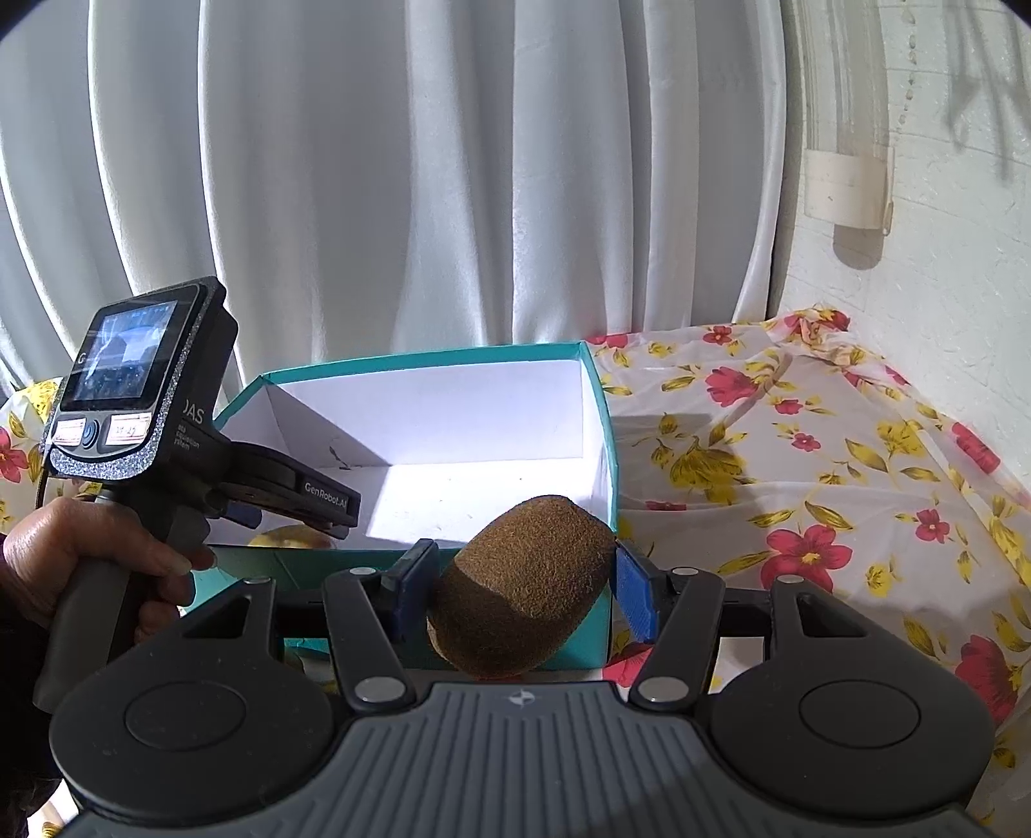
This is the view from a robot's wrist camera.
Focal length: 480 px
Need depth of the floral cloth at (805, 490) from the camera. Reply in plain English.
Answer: Somewhere near 0.348 metres.
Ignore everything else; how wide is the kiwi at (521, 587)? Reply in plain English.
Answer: About 0.037 metres, judging by the image.
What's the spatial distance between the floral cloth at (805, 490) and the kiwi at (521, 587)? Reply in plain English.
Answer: roughly 0.330 metres
